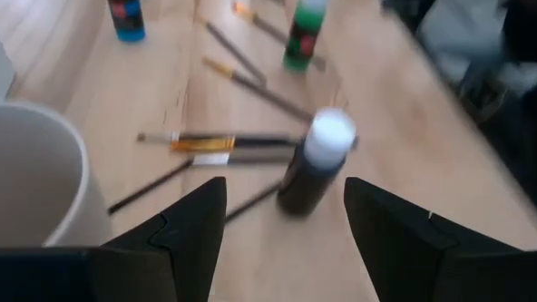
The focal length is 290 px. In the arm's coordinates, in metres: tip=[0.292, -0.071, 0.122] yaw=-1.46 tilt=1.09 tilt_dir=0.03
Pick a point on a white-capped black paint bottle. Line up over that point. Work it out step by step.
White-capped black paint bottle: at (313, 165)
Spot straight below the gripper: (249, 291)
Error right in the picture ≈ 0.031 m
Error up in the picture ≈ 0.055 m
Picture right, in the arm's axes = (cos(yaw), sin(yaw)) = (cos(-1.46), sin(-1.46)) = (0.111, -0.994)
Picture up, in the arm's axes = (-sin(yaw), cos(yaw)) = (0.994, 0.111)
Move = error right × picture right + error up × picture up = 0.031 × (0.111, -0.994) + 0.055 × (0.994, 0.111) = (0.058, -0.025) m
Target = tip + move = (0.292, -0.071) + (0.058, -0.025) = (0.350, -0.096) m
Distance to move = √(0.058² + (-0.025)²) = 0.063 m
Lined up before moving (within 0.02 m)? 0.063 ≥ 0.02, so no
